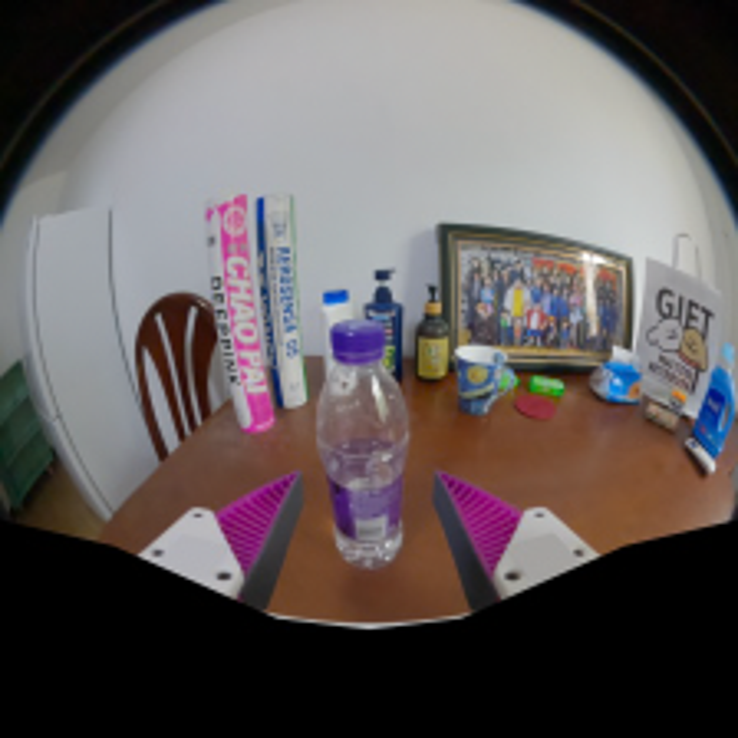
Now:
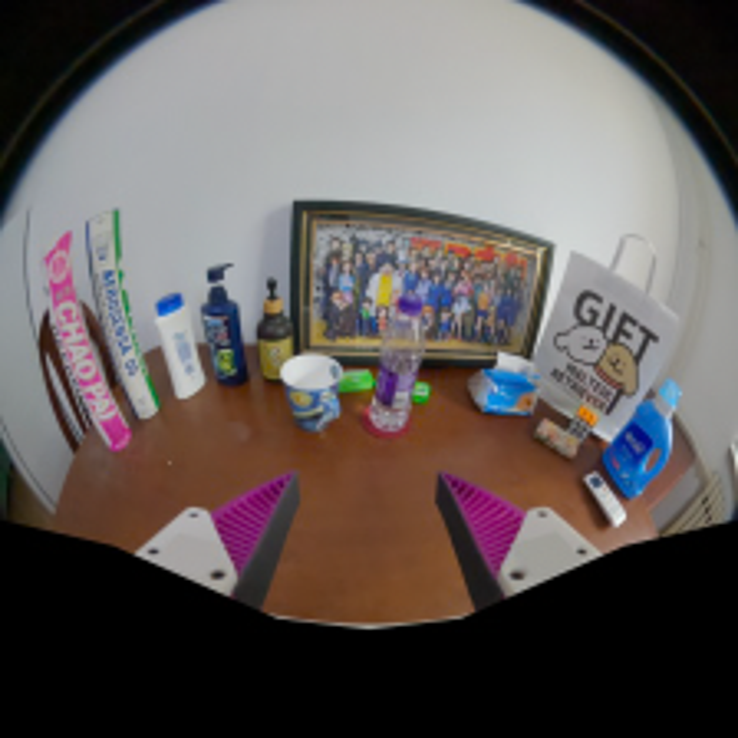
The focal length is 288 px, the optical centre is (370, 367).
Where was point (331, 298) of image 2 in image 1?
[475, 308]
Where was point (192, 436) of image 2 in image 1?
hidden
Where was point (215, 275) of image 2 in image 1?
[382, 275]
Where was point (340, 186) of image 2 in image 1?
[471, 215]
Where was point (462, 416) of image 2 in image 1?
[592, 405]
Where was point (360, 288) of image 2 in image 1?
[498, 300]
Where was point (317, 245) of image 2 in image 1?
[461, 263]
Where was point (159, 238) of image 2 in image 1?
[302, 252]
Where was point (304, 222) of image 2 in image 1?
[450, 242]
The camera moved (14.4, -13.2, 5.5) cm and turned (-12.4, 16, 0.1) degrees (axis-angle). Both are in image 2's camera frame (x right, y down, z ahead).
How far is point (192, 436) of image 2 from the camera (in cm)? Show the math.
Same point in image 1: hidden, so can't triangulate
Depth by eye ≈ 41.4 cm
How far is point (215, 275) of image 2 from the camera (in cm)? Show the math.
Same point in image 1: (382, 275)
Lens distortion: too large to triangulate
Depth by eye ≈ 41.8 cm
